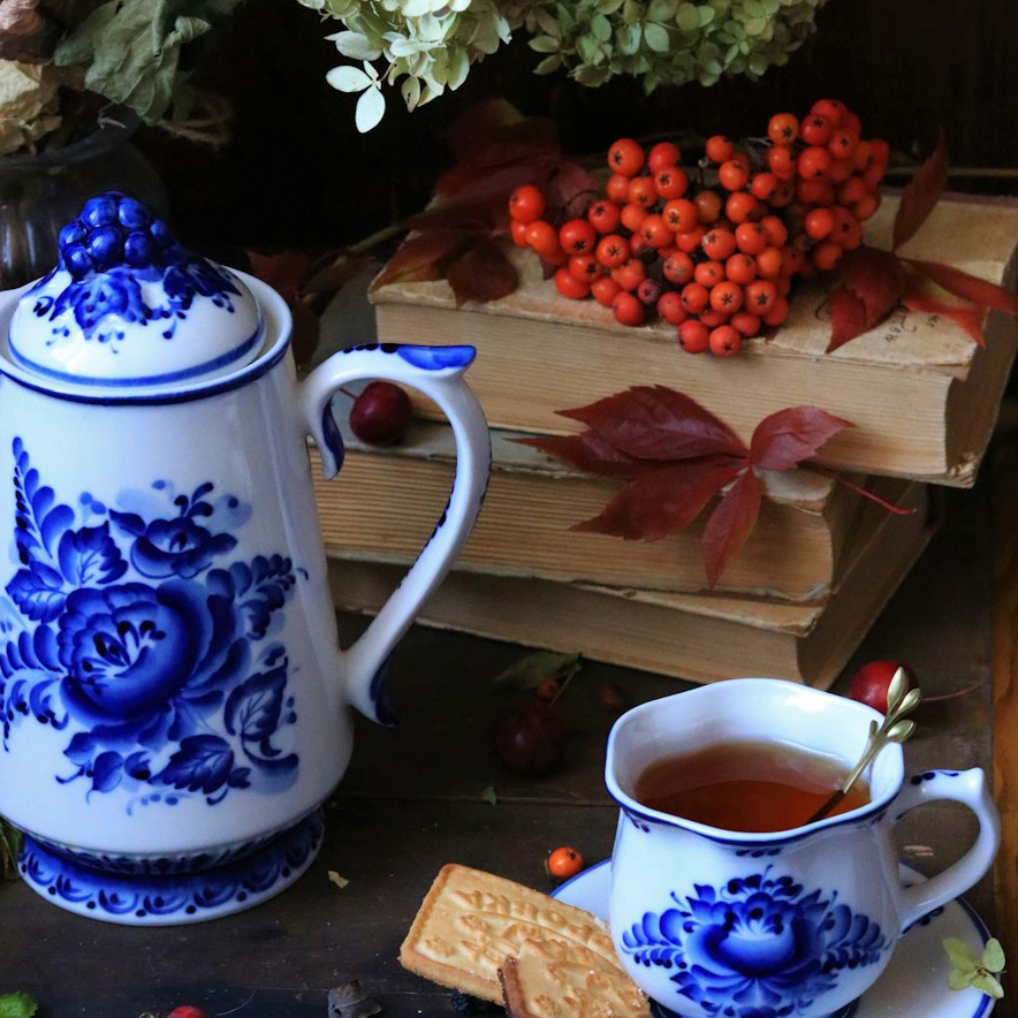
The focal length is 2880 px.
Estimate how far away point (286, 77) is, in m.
1.158
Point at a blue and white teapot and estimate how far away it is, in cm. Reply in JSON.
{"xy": [161, 568], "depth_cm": 84.9}
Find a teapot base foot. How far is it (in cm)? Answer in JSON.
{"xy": [172, 888], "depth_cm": 90.7}
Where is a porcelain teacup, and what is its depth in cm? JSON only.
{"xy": [768, 886], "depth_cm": 80.6}
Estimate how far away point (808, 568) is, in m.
0.974
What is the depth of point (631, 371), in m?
0.990
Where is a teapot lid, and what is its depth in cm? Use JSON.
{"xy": [133, 304], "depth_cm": 83.8}
